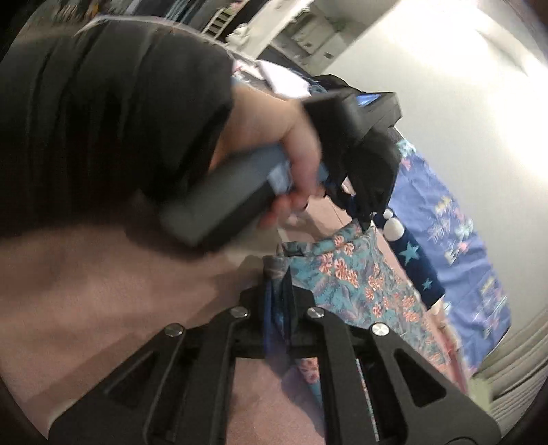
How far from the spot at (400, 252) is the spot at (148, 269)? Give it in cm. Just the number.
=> 52.9
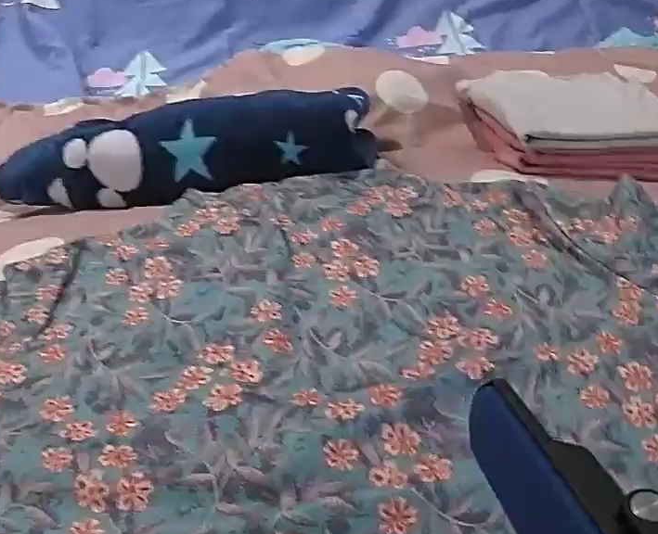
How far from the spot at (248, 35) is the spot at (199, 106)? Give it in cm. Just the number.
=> 56.3
